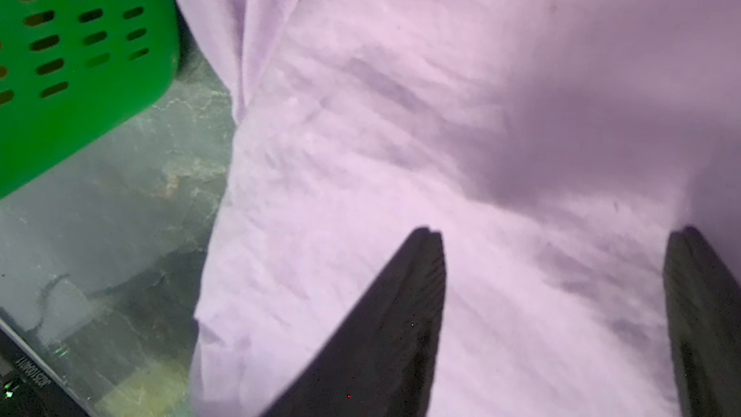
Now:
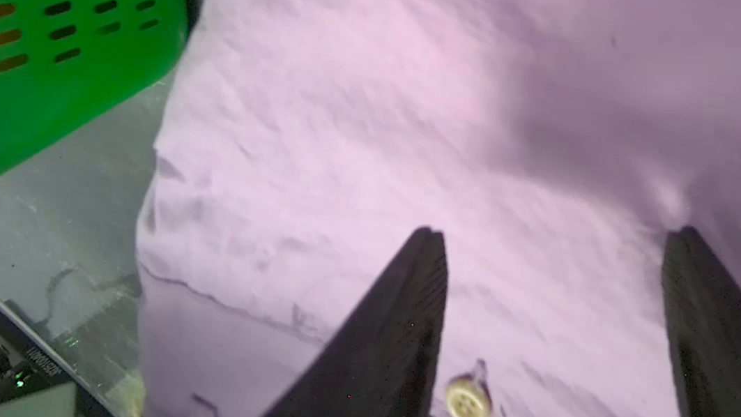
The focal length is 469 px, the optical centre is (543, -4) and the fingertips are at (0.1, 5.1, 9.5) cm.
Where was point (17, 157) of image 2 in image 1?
[10, 184]
